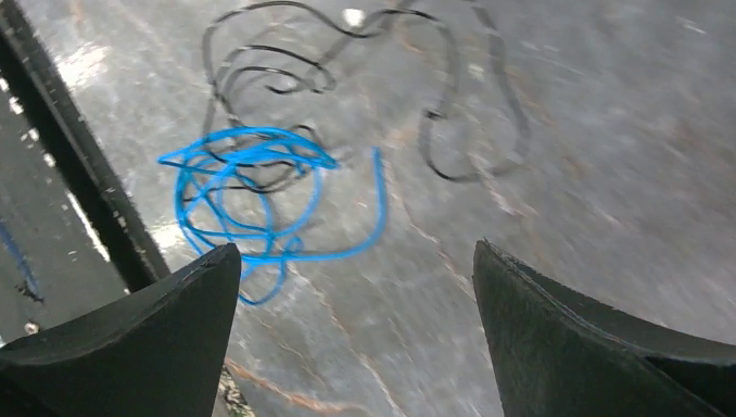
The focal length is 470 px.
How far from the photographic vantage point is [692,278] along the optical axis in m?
0.20

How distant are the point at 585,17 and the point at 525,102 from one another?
0.04 metres

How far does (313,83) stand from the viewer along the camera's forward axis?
207mm

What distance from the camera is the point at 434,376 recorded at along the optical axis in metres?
0.25

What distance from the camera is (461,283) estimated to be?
22.6 centimetres

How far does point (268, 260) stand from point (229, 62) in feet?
0.33

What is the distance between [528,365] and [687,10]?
0.489 ft

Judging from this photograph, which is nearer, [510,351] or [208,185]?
[510,351]

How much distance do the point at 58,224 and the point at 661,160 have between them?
30.6 centimetres

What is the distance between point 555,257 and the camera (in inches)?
8.36

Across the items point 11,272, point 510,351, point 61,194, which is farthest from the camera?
point 11,272

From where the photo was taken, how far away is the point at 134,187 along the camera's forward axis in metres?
0.24

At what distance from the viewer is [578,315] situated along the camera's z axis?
0.09 m

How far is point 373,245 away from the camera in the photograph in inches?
9.01

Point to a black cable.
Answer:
(360, 35)

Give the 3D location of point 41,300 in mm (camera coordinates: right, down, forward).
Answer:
(-200, 56, 283)

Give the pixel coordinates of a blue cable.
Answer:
(248, 193)

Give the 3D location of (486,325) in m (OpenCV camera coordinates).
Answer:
(0.035, 0.034, 0.138)

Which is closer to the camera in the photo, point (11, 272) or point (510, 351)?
point (510, 351)
